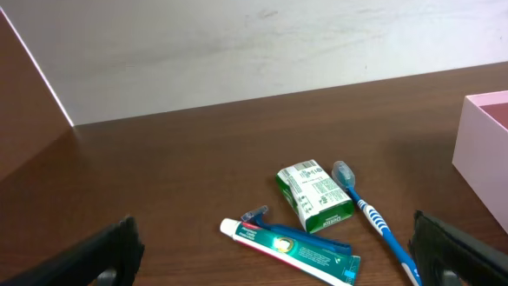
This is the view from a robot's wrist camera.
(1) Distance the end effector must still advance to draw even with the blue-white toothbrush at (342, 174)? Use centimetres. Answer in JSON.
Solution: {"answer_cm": 21.3}
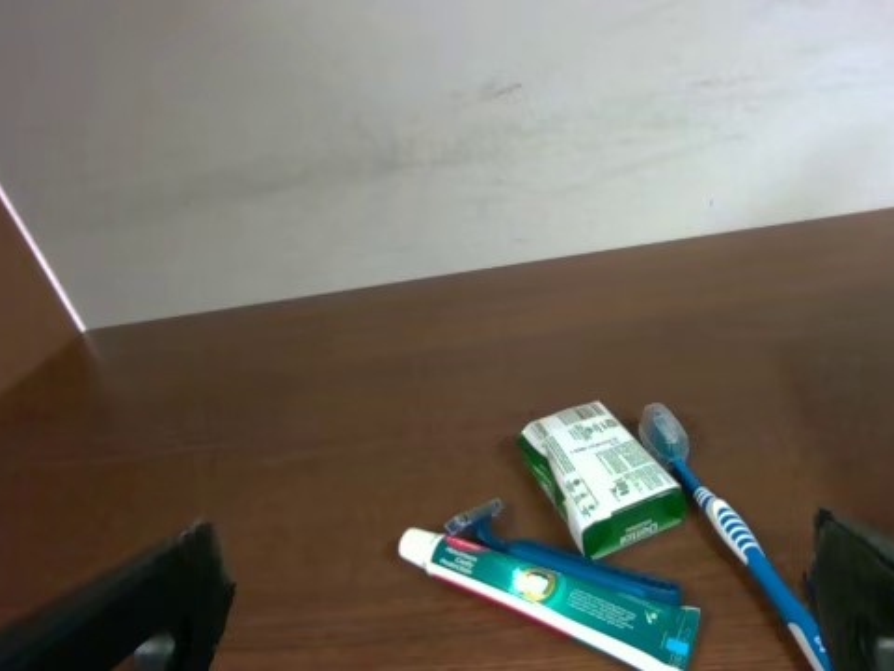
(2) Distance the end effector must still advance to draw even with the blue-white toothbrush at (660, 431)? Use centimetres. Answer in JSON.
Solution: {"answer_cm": 21.0}
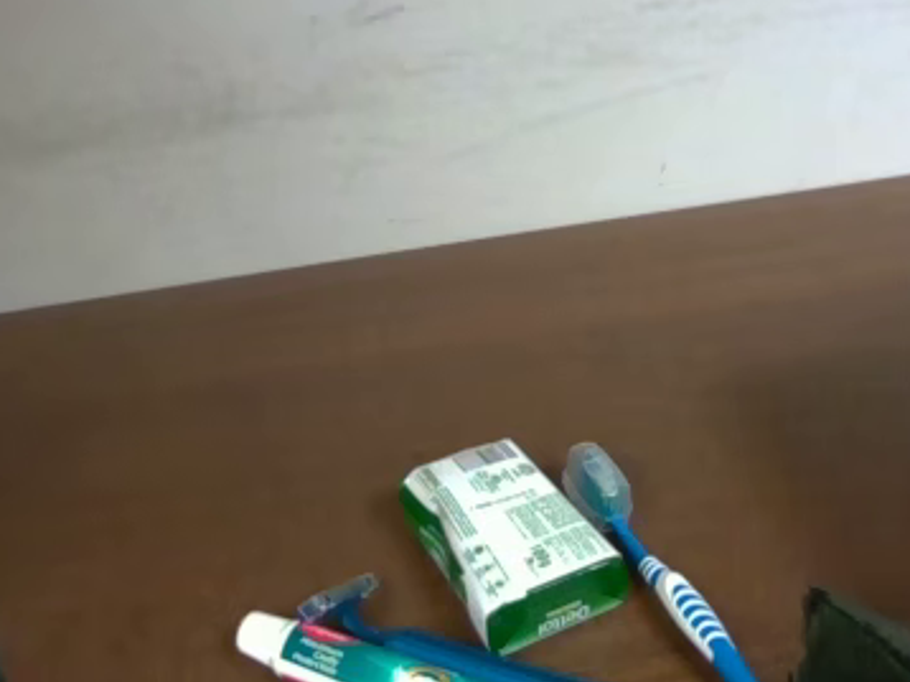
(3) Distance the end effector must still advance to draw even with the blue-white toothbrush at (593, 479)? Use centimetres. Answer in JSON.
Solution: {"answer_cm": 21.4}
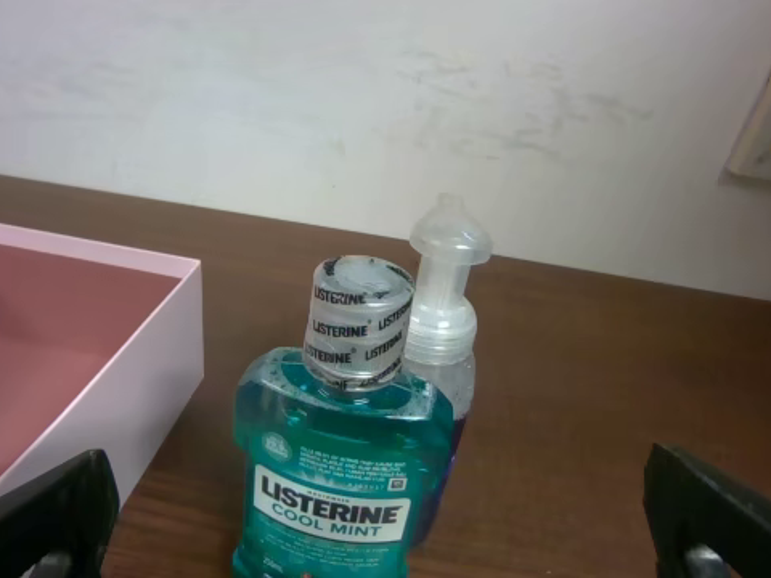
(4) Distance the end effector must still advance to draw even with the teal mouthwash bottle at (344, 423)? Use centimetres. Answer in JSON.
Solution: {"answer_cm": 5.7}
